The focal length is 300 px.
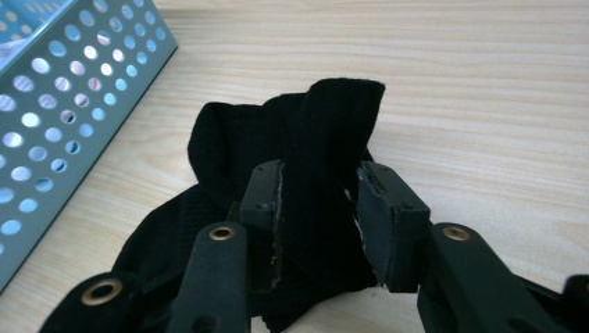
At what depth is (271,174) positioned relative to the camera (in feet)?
0.30

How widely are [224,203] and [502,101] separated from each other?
0.17 m

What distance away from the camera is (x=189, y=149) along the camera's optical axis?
195mm

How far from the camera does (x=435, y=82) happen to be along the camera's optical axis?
0.20 metres

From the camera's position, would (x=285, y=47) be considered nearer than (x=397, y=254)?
No

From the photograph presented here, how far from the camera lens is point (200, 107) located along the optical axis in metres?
0.23

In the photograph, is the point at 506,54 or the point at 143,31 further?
the point at 143,31

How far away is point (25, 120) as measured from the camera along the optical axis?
0.592 feet

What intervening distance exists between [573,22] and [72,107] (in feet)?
1.10

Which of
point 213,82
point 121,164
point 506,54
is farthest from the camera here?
point 213,82

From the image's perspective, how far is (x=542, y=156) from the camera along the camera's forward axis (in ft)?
0.52

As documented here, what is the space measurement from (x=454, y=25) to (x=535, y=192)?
0.13 meters

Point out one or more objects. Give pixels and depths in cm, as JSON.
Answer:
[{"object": "black sock", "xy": [316, 139], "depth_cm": 14.4}]

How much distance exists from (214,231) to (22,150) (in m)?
0.19

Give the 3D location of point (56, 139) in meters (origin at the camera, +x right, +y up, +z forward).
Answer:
(-0.158, 0.018, 0.199)

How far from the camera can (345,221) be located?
0.14m

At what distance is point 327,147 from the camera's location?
0.14 m

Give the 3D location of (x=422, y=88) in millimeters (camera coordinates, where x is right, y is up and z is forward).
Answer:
(84, 51, 197)
